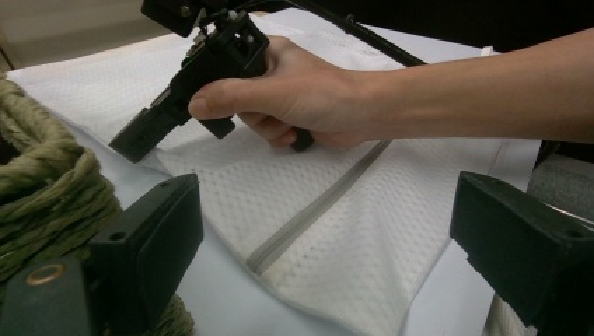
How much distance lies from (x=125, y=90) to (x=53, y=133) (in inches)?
12.54

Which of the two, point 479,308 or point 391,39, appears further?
point 391,39

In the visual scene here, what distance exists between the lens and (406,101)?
207 mm

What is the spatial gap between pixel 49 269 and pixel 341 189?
191 millimetres

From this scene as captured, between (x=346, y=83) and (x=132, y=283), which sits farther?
(x=346, y=83)

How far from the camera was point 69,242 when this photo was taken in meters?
0.075

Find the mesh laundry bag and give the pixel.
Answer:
(329, 231)

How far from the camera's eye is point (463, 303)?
0.164 m

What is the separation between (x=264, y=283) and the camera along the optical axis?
0.172 meters

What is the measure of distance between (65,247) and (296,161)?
0.188 metres

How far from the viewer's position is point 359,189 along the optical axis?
23.0cm

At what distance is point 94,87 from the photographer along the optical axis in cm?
34.6

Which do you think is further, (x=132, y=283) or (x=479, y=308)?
(x=479, y=308)

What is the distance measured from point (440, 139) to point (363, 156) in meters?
0.082

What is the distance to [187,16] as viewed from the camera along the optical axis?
0.606 feet

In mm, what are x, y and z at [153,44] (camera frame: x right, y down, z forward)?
(-211, -183, 448)

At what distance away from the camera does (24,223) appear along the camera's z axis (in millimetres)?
65

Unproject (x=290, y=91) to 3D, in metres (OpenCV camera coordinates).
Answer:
(-0.003, -0.047, 0.190)
